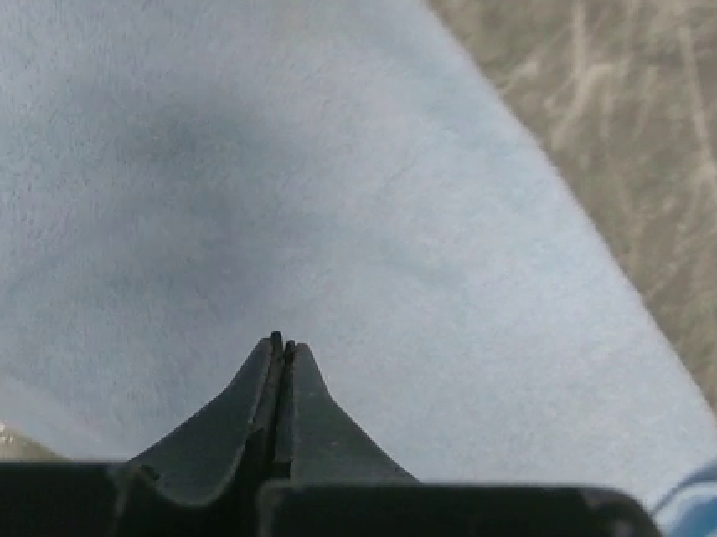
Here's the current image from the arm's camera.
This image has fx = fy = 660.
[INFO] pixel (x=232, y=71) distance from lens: 0.18 m.
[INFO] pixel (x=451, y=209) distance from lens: 0.22 m.
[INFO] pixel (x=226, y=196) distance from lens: 0.18 m.
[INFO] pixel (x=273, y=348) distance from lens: 0.14 m.
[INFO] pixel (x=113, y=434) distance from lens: 0.19 m.
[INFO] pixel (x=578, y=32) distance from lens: 0.22 m.
